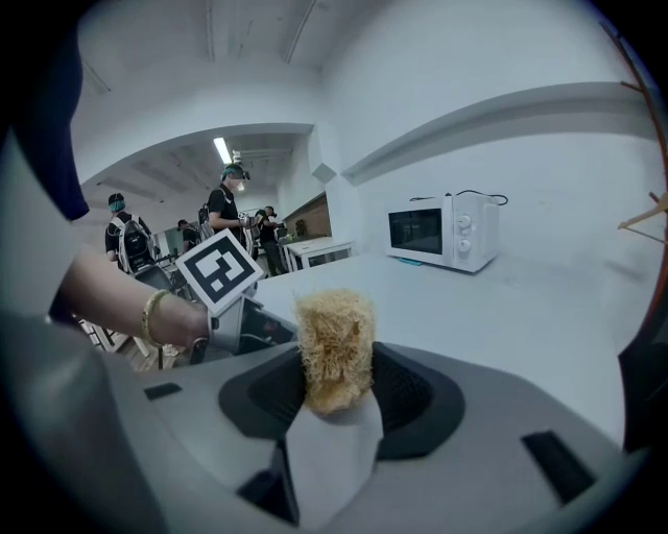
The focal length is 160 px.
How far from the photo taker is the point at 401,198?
1.126 m

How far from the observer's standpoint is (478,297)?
0.302 metres

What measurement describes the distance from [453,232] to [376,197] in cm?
107.7

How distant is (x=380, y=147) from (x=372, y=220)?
26.69 inches

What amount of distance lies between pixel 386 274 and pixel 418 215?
25.9 centimetres

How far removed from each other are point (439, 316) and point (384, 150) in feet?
4.057

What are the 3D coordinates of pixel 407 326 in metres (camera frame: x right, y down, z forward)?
(0.133, 0.118, 0.273)

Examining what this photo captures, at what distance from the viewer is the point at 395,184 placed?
1139 mm

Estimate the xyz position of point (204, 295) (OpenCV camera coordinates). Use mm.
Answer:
(-118, 27, 113)

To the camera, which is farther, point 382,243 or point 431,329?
point 382,243

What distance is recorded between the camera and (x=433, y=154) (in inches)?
30.70

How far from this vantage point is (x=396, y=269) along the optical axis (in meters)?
0.582

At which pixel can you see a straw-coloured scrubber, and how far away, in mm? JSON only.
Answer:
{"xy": [334, 339], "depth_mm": 94}

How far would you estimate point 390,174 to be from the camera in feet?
3.743

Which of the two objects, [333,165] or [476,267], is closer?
[476,267]

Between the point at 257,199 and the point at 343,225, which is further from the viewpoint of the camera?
the point at 257,199

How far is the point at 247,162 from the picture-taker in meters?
3.381

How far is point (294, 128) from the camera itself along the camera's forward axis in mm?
1448
